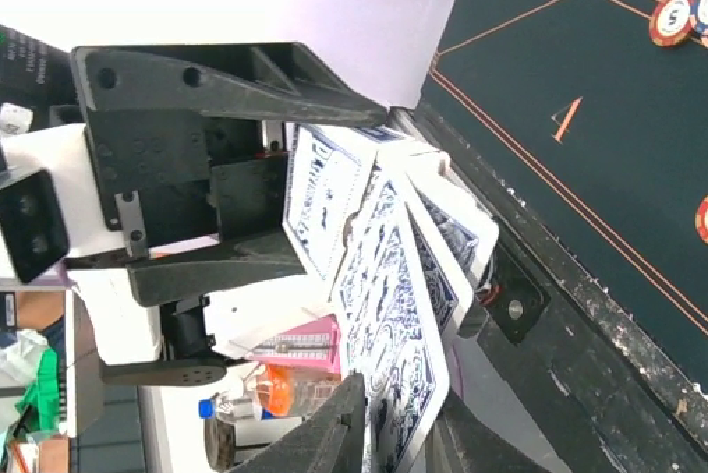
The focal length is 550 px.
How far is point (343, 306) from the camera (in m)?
0.21
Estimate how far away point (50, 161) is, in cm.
23.6
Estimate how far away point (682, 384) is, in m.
0.42
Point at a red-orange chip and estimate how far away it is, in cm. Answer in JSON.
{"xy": [669, 21], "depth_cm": 41.1}
